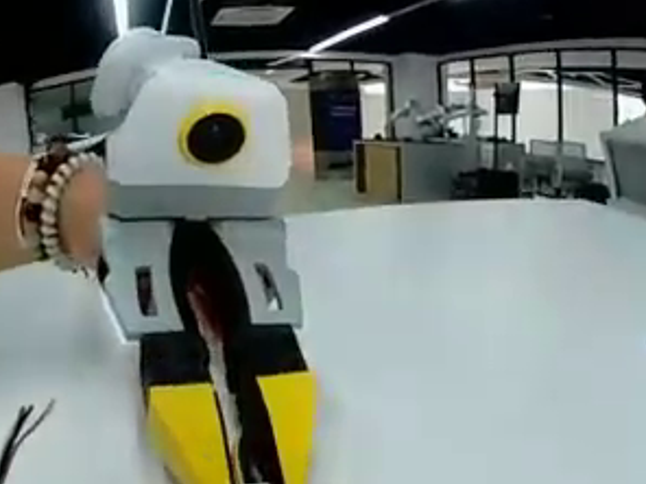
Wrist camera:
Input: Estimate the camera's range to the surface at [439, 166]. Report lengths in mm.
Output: That's 4913mm.
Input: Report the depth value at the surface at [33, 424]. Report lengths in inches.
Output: Maybe 7.2in.
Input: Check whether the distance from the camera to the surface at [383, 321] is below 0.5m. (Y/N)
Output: Y
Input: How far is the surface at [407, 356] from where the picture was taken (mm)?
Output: 248mm, roughly.
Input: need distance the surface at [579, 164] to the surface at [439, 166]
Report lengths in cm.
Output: approx 170.5cm
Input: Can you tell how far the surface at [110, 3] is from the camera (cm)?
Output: It's 398.4cm away.
